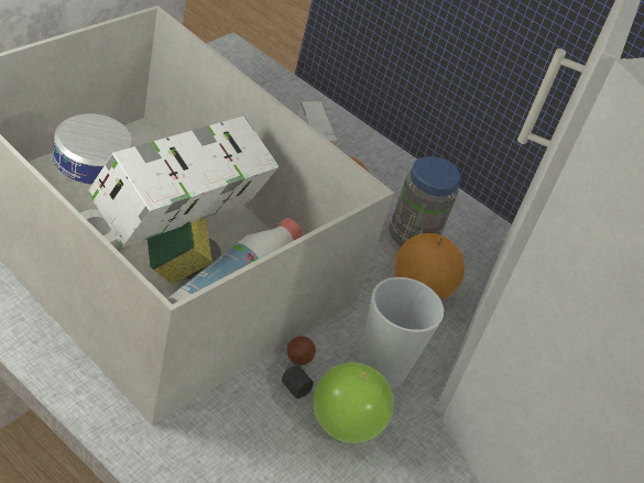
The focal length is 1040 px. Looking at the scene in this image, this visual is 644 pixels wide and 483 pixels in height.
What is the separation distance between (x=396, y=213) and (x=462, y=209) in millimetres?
135

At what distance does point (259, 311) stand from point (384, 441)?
7.40 inches

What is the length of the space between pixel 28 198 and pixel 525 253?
0.49 meters

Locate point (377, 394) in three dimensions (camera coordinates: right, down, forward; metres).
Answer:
(0.054, 0.150, 1.018)

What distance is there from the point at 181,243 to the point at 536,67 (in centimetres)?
63.9

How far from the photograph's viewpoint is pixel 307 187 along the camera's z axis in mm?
1180

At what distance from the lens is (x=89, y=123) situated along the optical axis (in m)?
1.11

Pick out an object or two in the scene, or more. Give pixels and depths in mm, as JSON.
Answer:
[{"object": "jar", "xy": [425, 199], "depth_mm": 1227}, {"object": "box", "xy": [181, 179], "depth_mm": 1057}, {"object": "plug", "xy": [295, 380], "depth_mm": 1072}, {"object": "ball", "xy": [301, 350], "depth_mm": 1096}]

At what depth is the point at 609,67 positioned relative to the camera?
2.657 ft

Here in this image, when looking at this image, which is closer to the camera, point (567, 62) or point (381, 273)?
point (567, 62)

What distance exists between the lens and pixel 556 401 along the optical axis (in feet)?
3.04

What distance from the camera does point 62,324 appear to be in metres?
1.08

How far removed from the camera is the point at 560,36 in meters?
1.44

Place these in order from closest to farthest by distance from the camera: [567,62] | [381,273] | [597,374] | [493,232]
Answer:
[597,374] → [567,62] → [381,273] → [493,232]

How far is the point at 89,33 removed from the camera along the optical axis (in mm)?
1195

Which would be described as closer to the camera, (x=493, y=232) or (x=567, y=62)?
(x=567, y=62)

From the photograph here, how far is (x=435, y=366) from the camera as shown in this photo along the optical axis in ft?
3.80

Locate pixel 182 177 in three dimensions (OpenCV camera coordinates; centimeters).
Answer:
(-14.3, -6.6, 105.9)
